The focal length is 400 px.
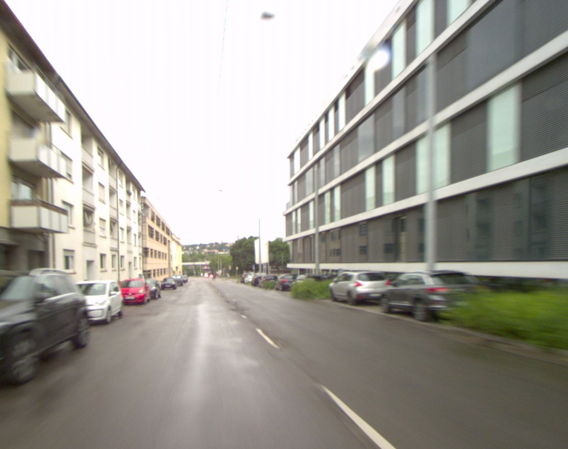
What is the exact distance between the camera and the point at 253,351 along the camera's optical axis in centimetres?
829

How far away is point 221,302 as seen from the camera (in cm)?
2117

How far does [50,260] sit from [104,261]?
12.0 m

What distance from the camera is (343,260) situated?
115 feet

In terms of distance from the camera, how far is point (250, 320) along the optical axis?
13.5 metres

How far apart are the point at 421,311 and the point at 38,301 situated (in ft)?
35.7

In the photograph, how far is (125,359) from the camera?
7229 mm

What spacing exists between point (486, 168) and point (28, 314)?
18.2m

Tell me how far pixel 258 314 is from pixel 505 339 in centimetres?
825

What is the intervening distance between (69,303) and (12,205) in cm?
942

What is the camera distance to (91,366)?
6.76m

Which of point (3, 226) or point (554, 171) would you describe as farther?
point (554, 171)

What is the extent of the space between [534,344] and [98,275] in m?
26.2

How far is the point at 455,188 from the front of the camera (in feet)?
66.4

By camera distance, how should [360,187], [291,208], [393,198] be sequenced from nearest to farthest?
[393,198]
[360,187]
[291,208]

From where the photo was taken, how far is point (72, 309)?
7.47 m

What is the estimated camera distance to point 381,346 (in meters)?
9.16

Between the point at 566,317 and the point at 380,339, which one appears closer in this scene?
the point at 566,317

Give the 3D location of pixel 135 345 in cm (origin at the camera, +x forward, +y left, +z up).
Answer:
(880, 361, -288)

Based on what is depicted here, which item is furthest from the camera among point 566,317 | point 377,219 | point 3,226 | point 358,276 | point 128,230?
point 128,230

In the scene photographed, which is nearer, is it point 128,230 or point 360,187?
point 360,187

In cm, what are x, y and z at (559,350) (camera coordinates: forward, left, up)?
(826, -493, -240)

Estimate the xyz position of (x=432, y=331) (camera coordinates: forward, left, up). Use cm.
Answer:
(1180, -395, -303)
